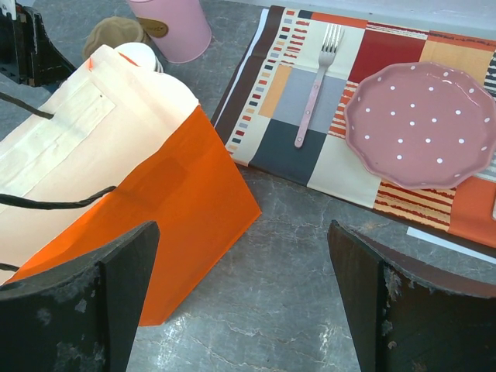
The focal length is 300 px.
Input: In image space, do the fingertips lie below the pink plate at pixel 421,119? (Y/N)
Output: Y.
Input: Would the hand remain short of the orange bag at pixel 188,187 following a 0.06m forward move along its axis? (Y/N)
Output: Y.
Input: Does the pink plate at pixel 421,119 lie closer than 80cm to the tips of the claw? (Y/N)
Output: Y.
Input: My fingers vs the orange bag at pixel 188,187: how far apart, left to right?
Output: Left: 1.8in.
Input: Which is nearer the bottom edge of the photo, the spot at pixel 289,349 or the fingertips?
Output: The spot at pixel 289,349.
